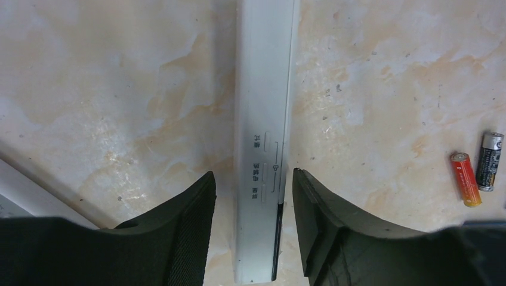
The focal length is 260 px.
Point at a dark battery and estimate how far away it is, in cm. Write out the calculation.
Pixel: (490, 148)
Endpoints: (483, 190), (494, 132)
Apparent size = sqrt((494 - 483)^2 + (190 - 132)^2) = 59 px
True size: about 4.3 cm
Distance from the camera = focal length * true size / apparent size = 260 * 4.3 / 59 = 18.9 cm
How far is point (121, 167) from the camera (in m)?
0.144
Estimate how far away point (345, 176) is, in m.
0.170
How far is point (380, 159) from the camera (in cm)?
17.1
